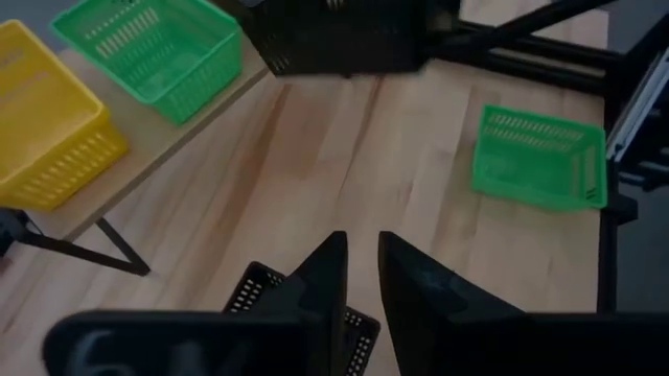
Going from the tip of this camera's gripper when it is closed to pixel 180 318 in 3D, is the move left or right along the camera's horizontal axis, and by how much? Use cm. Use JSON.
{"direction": "left", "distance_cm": 2.6}

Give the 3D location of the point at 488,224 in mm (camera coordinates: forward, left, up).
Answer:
(439, -197, -42)

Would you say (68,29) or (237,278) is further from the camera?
(237,278)

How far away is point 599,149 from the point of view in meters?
0.417

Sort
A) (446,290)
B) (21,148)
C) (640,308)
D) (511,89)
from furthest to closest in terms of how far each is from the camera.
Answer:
(511,89) > (640,308) > (21,148) > (446,290)

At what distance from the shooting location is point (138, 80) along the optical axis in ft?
1.260

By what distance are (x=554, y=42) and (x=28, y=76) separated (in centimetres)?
68.9

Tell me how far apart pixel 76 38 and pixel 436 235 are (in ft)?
1.460

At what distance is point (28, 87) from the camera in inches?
12.85

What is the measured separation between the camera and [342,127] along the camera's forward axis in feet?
1.635

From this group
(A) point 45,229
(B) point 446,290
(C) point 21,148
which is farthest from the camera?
(C) point 21,148

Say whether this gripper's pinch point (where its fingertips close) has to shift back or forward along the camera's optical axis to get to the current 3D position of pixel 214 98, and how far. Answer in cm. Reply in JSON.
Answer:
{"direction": "forward", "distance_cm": 23.0}

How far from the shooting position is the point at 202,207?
17.85 inches

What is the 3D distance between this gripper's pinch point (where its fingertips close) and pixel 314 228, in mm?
334

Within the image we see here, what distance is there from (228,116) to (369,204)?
251mm

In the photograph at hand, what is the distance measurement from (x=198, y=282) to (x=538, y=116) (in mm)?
481

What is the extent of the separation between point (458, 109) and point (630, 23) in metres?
0.372

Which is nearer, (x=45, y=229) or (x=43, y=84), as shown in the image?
(x=45, y=229)

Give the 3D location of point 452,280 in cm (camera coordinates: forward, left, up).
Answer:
(7.2, -2.5, -1.9)

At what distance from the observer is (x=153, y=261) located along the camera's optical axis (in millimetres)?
426

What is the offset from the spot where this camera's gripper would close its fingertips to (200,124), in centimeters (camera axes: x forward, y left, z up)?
(22.3, 14.5, 8.5)

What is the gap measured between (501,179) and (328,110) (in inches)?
10.40

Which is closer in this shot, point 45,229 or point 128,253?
point 45,229

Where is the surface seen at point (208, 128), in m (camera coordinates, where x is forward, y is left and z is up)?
(0.502, 0.191, 0.093)

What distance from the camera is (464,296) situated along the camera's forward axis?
0.066 meters

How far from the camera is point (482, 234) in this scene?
43.4cm

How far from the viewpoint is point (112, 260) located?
0.355 metres
